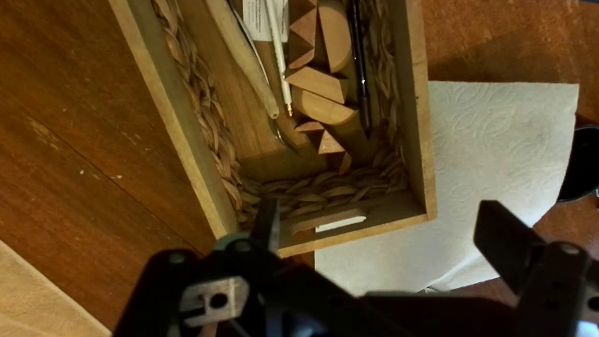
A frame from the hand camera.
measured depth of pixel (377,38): 328 millimeters
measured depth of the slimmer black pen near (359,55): 347 millimeters
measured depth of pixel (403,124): 326 millimeters
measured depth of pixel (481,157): 371 millimeters
